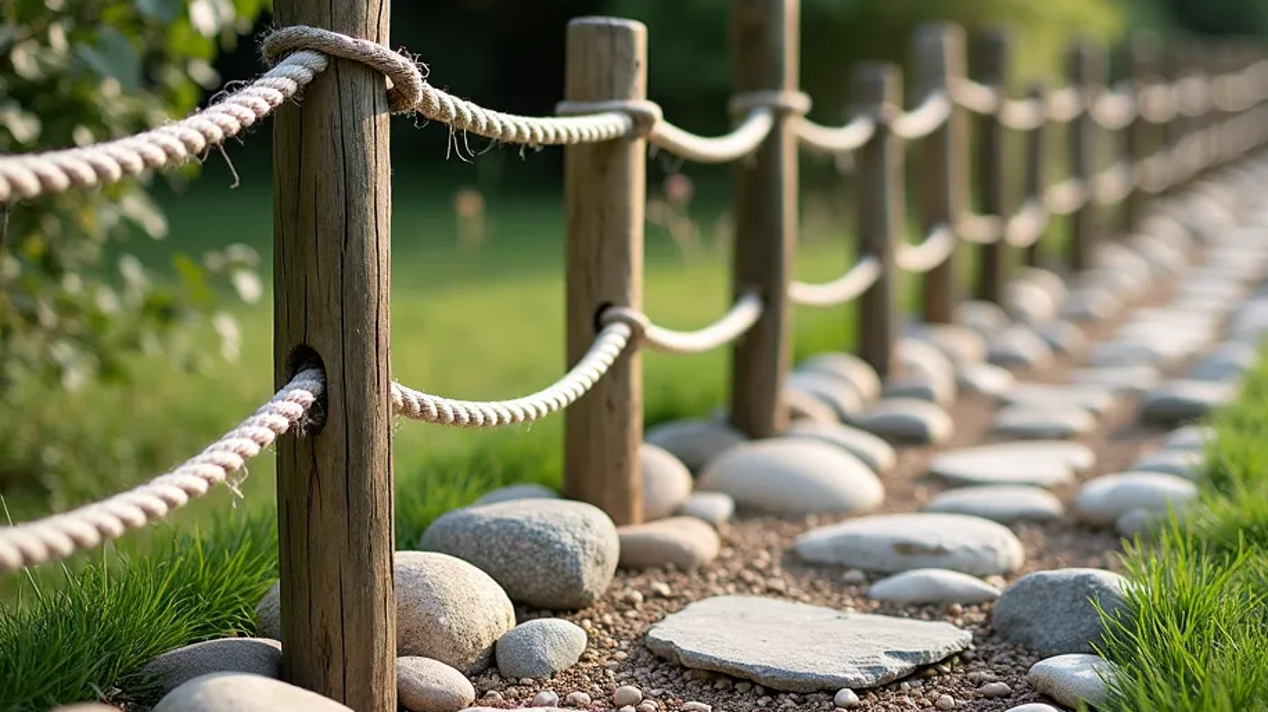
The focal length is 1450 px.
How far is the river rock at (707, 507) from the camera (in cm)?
345.1
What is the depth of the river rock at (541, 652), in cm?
250.0
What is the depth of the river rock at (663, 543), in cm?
308.2
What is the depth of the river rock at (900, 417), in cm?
437.1
